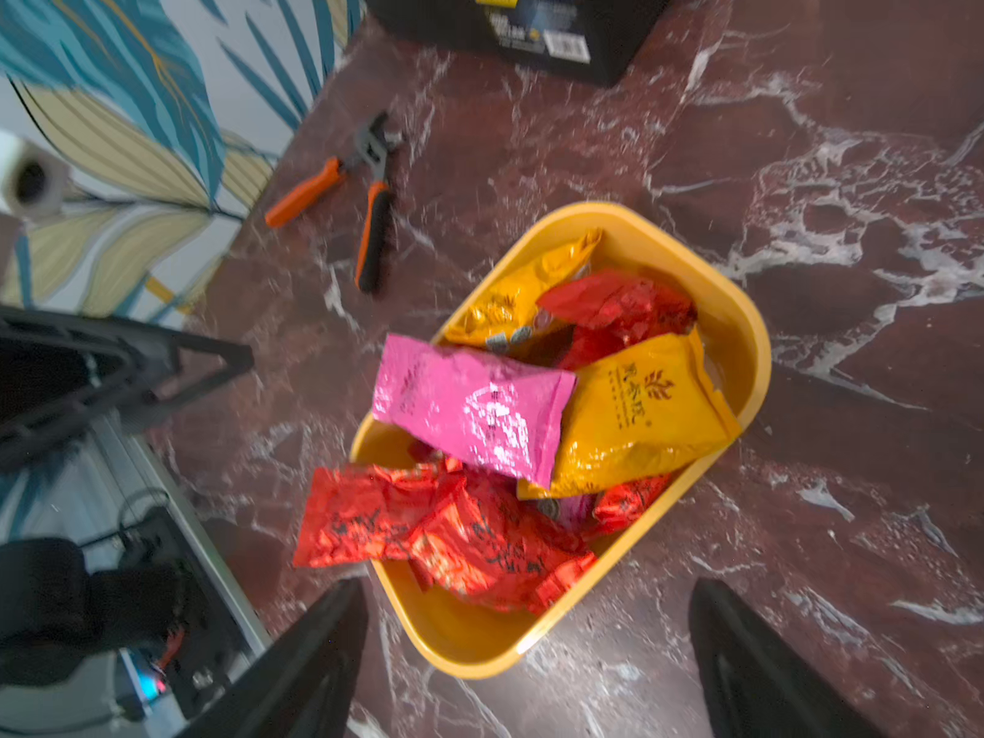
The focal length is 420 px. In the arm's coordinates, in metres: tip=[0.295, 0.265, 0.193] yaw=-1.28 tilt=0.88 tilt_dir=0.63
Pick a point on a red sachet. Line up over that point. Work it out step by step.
Red sachet: at (488, 549)
Going straight down, the gripper lands at: (616, 562)
Offset right in the image ≈ -0.058 m
Offset up in the image ≈ 0.005 m
Image right, in the arm's axes = (cos(yaw), sin(yaw)) = (cos(-1.28), sin(-1.28)) = (0.287, -0.958)
Image up, in the arm's axes = (-sin(yaw), cos(yaw)) = (0.958, 0.287)
Move = offset right × image right + offset up × image up = -0.058 × (0.287, -0.958) + 0.005 × (0.958, 0.287) = (-0.012, 0.057) m
Goal = tip + move = (0.295, 0.265) + (-0.012, 0.057) = (0.283, 0.322) m
Distance to move = √((-0.012)² + 0.057²) = 0.058 m
Lined up before moving (within 0.02 m)? 0.058 ≥ 0.02, so no
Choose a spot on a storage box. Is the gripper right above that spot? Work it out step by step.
Storage box: at (471, 639)
Going straight down, the gripper lands at: (616, 562)
Offset right in the image ≈ -0.090 m
Offset up in the image ≈ -0.042 m
Image right, in the arm's axes = (cos(yaw), sin(yaw)) = (cos(-1.28), sin(-1.28)) = (0.287, -0.958)
Image up, in the arm's axes = (-sin(yaw), cos(yaw)) = (0.958, 0.287)
Move = offset right × image right + offset up × image up = -0.090 × (0.287, -0.958) + (-0.042) × (0.958, 0.287) = (-0.066, 0.074) m
Goal = tip + move = (0.295, 0.265) + (-0.066, 0.074) = (0.229, 0.339) m
Distance to move = √((-0.066)² + 0.074²) = 0.099 m
Lined up (within 0.02 m)? 0.099 ≥ 0.02, so no
